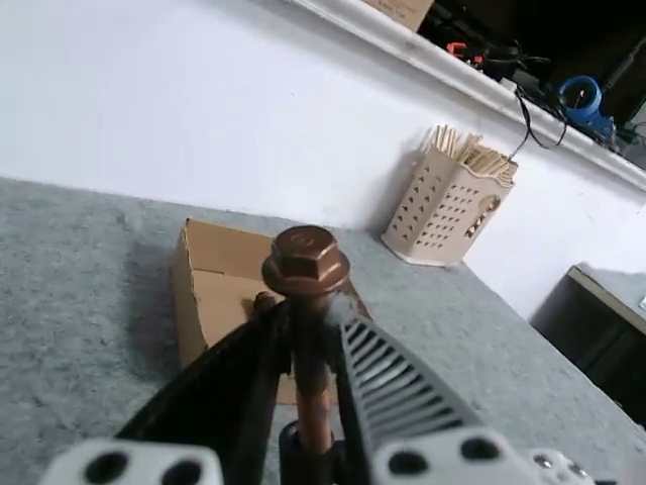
**In this photo, does the surface at column 480, row 78 lie less than 30 centimetres from the point the shot was taken from?**
nope

**depth check: the surface at column 522, row 230 beyond the surface at column 49, row 84?**
yep

**The surface at column 339, row 173 — depth? Round it. Spell it out.**
sixty-one centimetres

**Between the surface at column 139, row 220 and the surface at column 480, row 78, how far is it? Round it. Spell it out.**
forty-seven centimetres

**distance camera the surface at column 67, row 140
Round it. Spell it out.**
forty-two centimetres

**What's the depth of the surface at column 325, row 123 in this frame? Round it. Spell it out.**
fifty-five centimetres

